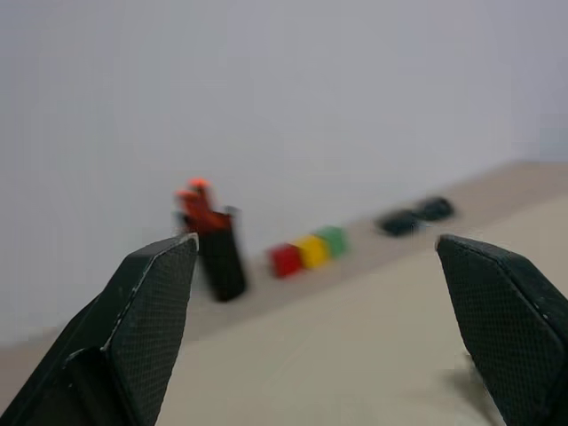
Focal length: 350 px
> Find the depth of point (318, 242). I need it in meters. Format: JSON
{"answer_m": 0.548}
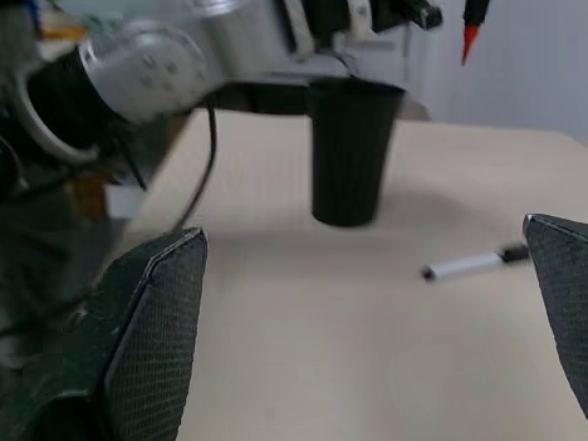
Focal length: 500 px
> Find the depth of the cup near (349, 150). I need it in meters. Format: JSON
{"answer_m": 0.375}
